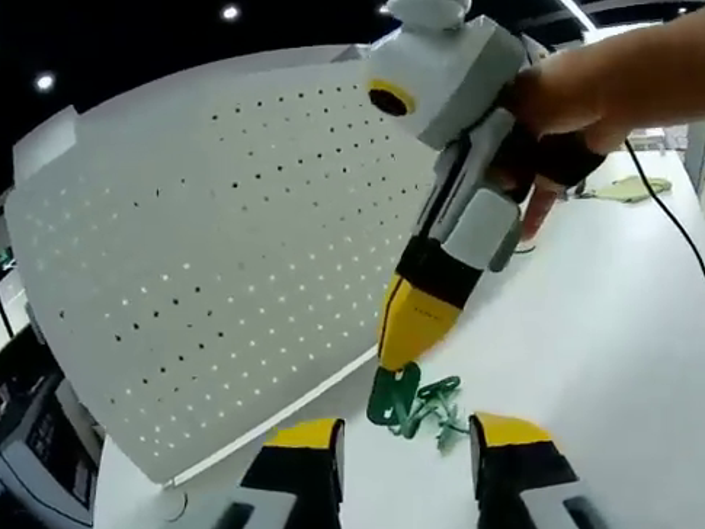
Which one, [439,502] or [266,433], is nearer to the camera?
[439,502]

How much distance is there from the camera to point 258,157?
0.299 m

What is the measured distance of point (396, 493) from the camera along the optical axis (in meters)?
0.190

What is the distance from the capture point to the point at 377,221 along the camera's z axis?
15.02 inches

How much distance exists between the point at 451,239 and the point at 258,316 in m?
0.251

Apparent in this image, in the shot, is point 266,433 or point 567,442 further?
point 266,433

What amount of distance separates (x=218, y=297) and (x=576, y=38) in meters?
6.225

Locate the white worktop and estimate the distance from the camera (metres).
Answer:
[611, 353], 0.210 metres

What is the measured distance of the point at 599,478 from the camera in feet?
0.387

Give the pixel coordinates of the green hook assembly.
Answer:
(413, 403)

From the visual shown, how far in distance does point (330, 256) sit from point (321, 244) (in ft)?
0.057

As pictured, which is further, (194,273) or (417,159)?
(417,159)

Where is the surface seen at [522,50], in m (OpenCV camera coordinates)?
(0.077, -0.106, 0.105)

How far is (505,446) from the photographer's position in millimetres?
69

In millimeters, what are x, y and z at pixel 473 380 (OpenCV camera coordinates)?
(119, 117, 276)

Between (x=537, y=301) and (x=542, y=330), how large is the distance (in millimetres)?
68

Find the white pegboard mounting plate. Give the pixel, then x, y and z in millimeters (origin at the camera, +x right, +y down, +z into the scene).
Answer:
[205,268], at (-147, 3, 281)

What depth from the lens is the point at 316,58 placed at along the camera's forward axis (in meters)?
2.796

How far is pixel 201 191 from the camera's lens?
27.3 cm

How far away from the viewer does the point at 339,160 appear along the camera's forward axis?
34.9 cm
